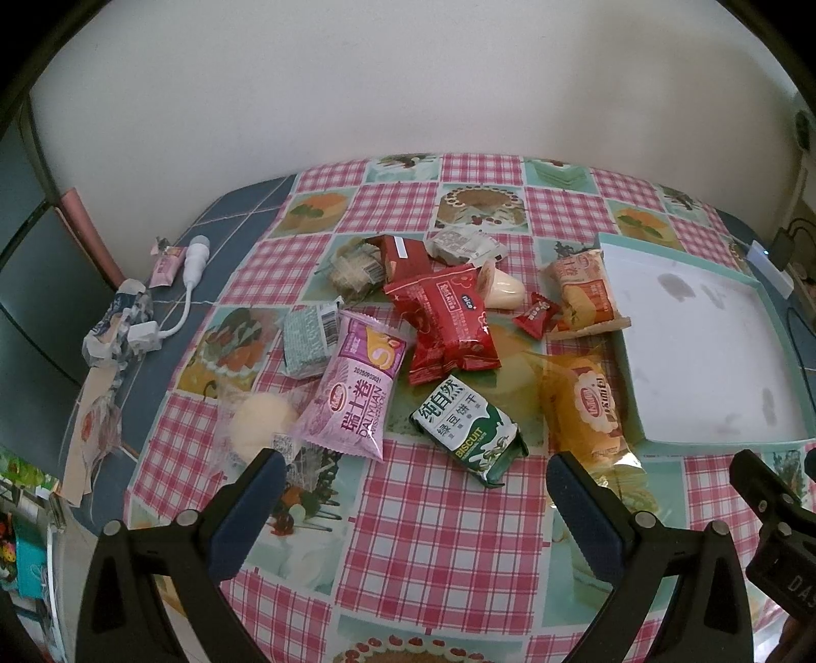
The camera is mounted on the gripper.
Direction in the image for moving the green biscuit pack to the red packet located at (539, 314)? Answer up or down.

up

Is the 20 millimeters finger gap too small to fit the green biscuit pack?

yes

